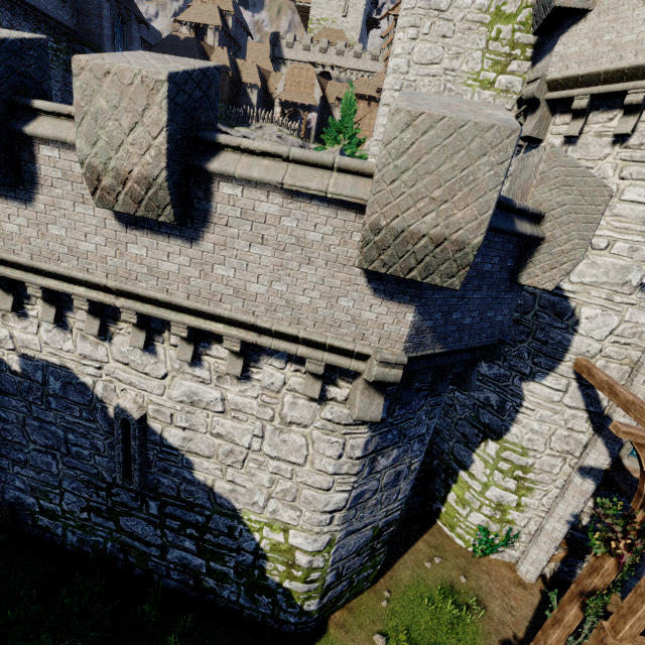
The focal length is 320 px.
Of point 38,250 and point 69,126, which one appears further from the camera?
point 38,250

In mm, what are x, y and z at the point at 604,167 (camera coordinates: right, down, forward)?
(6892, -3785, 7891)

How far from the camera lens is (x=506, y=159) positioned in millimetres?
3352

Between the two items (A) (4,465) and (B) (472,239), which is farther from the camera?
(A) (4,465)

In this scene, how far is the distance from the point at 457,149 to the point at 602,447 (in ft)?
32.3

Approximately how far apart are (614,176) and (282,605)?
522 inches

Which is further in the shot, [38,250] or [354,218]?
[38,250]

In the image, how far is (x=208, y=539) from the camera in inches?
309

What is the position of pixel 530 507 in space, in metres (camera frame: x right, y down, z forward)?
(6.73, 5.98, 10.43)

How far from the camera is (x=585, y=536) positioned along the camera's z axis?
1032cm

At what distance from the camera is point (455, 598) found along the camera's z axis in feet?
31.6

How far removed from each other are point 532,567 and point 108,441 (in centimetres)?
1322

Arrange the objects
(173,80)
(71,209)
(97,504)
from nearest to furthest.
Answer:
(173,80) → (71,209) → (97,504)

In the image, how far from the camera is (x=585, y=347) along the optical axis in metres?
8.61

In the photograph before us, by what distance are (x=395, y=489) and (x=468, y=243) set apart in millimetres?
6611

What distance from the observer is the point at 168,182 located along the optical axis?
430cm

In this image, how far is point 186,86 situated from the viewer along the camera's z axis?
418 centimetres

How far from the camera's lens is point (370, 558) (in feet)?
29.0

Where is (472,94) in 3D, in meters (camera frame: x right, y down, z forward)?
(4.71, -7.18, 10.14)

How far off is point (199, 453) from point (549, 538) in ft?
35.8

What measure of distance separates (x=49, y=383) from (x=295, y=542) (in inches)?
260

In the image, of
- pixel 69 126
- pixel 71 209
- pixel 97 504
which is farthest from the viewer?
pixel 97 504

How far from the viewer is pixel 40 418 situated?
303 inches
